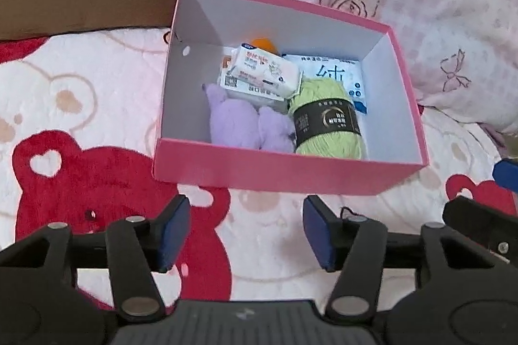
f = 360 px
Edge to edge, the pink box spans 31 centimeters.
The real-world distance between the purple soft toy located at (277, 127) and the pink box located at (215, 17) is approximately 16 centimeters.
